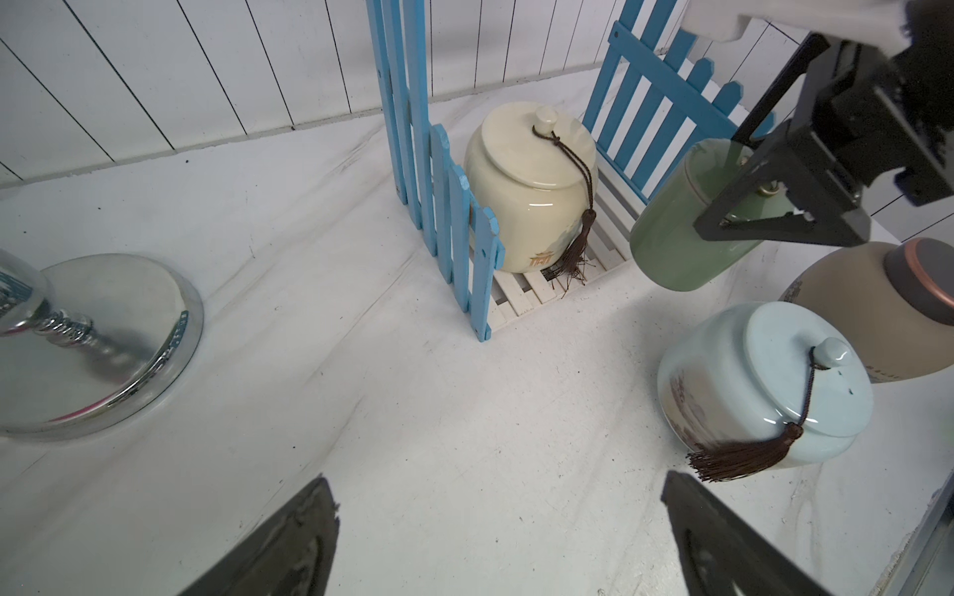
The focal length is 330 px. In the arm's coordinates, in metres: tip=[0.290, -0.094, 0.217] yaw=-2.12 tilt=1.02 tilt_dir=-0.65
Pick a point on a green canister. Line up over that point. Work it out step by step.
Green canister: pixel (671, 243)
Going straight down, the gripper lands at: (449, 503)
Gap right in the picture ≈ 0.146 m
Gap up in the picture ≈ 0.156 m
Picture right, in the arm's axes = (cos(yaw), sin(yaw)) = (cos(-2.12), sin(-2.12)) = (-0.522, -0.853)
Picture up, in the arm's axes = (-sin(yaw), cos(yaw)) = (0.853, -0.522)
Move = gap right × picture right + gap up × picture up = 0.146 × (-0.522, -0.853) + 0.156 × (0.853, -0.522) = (0.057, -0.206) m
New position = tip + move = (0.290, -0.094) + (0.057, -0.206) = (0.347, -0.300) m
Length of the move = √(0.057² + (-0.206)²) = 0.214 m
Lined up already (within 0.02 m)? 0.214 ≥ 0.02, so no
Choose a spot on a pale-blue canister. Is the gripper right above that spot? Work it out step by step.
Pale-blue canister: pixel (758, 377)
Going straight down, the gripper lands at: (449, 503)
Gap right in the picture ≈ 0.204 m
Gap up in the picture ≈ 0.070 m
Picture right, in the arm's axes = (cos(yaw), sin(yaw)) = (cos(-2.12), sin(-2.12)) = (-0.522, -0.853)
Picture up, in the arm's axes = (-sin(yaw), cos(yaw)) = (0.853, -0.522)
Move = gap right × picture right + gap up × picture up = 0.204 × (-0.522, -0.853) + 0.070 × (0.853, -0.522) = (-0.047, -0.211) m
New position = tip + move = (0.290, -0.094) + (-0.047, -0.211) = (0.243, -0.305) m
Length of the move = √((-0.047)² + (-0.211)²) = 0.216 m
Lined up (within 0.02 m)? 0.216 ≥ 0.02, so no
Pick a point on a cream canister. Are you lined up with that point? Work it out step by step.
Cream canister: pixel (527, 196)
Going straight down, the gripper lands at: (449, 503)
Gap right in the picture ≈ 0.042 m
Gap up in the picture ≈ 0.194 m
Picture right, in the arm's axes = (cos(yaw), sin(yaw)) = (cos(-2.12), sin(-2.12)) = (-0.522, -0.853)
Picture up, in the arm's axes = (-sin(yaw), cos(yaw)) = (0.853, -0.522)
Move = gap right × picture right + gap up × picture up = 0.042 × (-0.522, -0.853) + 0.194 × (0.853, -0.522) = (0.144, -0.137) m
New position = tip + move = (0.290, -0.094) + (0.144, -0.137) = (0.434, -0.231) m
Length of the move = √(0.144² + (-0.137)²) = 0.199 m
Lined up (within 0.02 m)? 0.199 ≥ 0.02, so no
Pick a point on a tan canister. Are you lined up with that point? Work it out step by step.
Tan canister: pixel (866, 309)
Going straight down, the gripper lands at: (449, 503)
Gap right in the picture ≈ 0.337 m
Gap up in the picture ≈ 0.133 m
Picture right, in the arm's axes = (cos(yaw), sin(yaw)) = (cos(-2.12), sin(-2.12)) = (-0.522, -0.853)
Picture up, in the arm's axes = (-sin(yaw), cos(yaw)) = (0.853, -0.522)
Move = gap right × picture right + gap up × picture up = 0.337 × (-0.522, -0.853) + 0.133 × (0.853, -0.522) = (-0.062, -0.357) m
New position = tip + move = (0.290, -0.094) + (-0.062, -0.357) = (0.228, -0.451) m
Length of the move = √((-0.062)² + (-0.357)²) = 0.362 m
Lined up (within 0.02 m)? 0.362 ≥ 0.02, so no
